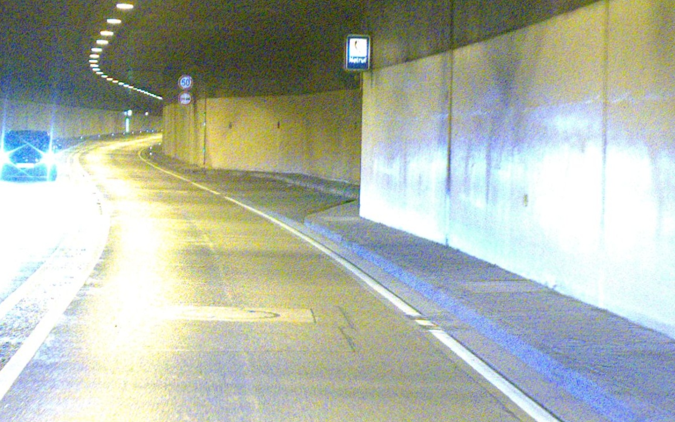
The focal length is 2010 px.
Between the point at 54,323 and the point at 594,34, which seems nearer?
the point at 54,323

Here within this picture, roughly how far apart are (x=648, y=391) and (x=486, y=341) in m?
4.06

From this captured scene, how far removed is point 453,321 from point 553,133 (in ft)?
13.2

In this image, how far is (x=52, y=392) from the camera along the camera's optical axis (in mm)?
11779

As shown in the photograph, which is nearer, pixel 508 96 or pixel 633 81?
pixel 633 81

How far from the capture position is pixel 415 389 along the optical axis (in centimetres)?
1228

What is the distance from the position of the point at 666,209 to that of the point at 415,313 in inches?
123

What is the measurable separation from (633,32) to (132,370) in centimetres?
572

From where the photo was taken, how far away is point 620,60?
16798 mm

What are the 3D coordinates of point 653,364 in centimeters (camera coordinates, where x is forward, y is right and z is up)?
(1271, 199, -96)

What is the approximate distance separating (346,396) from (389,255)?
45.8 ft

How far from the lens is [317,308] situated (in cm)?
1776

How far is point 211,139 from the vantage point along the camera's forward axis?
79810 millimetres

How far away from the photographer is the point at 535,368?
44.6ft

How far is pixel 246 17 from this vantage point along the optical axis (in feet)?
206

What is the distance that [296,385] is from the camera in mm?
12372

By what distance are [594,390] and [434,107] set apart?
17850 millimetres

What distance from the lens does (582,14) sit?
1863 cm

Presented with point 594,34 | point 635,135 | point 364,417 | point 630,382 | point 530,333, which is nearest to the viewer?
point 364,417

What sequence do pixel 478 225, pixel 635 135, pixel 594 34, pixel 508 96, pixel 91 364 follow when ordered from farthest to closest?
pixel 478 225, pixel 508 96, pixel 594 34, pixel 635 135, pixel 91 364

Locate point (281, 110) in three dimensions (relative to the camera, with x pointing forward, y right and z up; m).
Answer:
(69.47, -1.93, 3.47)

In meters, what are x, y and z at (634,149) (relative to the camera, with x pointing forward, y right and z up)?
(16.38, 2.41, 0.49)

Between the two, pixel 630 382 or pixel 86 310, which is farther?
pixel 86 310
